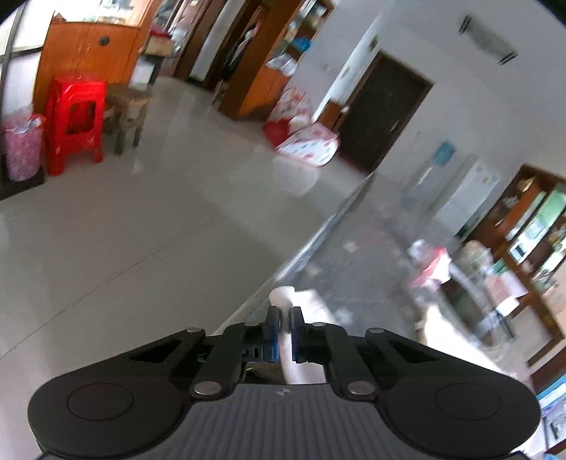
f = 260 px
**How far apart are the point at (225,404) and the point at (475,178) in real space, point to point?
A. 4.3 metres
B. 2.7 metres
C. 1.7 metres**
A

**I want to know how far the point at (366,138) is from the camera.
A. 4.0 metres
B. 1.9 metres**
A

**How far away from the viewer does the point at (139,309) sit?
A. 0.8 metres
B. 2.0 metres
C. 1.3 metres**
A

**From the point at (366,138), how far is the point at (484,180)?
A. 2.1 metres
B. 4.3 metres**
A

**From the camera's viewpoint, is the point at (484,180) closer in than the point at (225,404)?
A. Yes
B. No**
B

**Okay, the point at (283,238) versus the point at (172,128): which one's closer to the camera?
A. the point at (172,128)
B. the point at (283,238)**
B

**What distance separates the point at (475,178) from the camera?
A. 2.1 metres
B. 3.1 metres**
B

